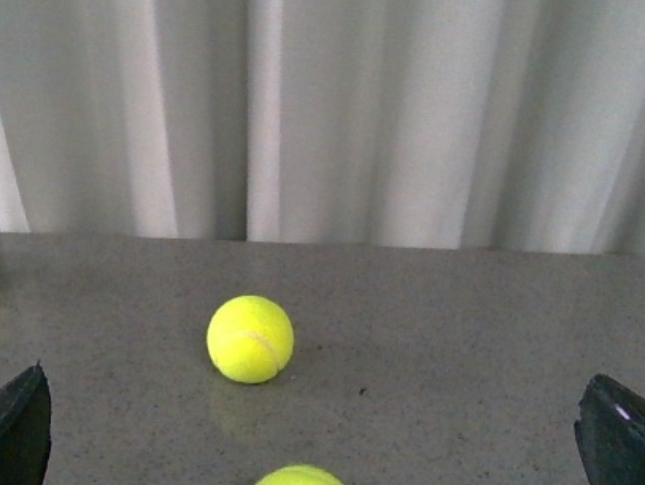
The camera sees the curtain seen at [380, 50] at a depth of 0.630 m.
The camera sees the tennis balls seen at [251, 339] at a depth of 0.466 m.
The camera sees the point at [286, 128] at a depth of 0.625 m.
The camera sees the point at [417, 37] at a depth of 0.609 m.
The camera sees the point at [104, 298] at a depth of 0.587 m.
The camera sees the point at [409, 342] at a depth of 0.566 m.
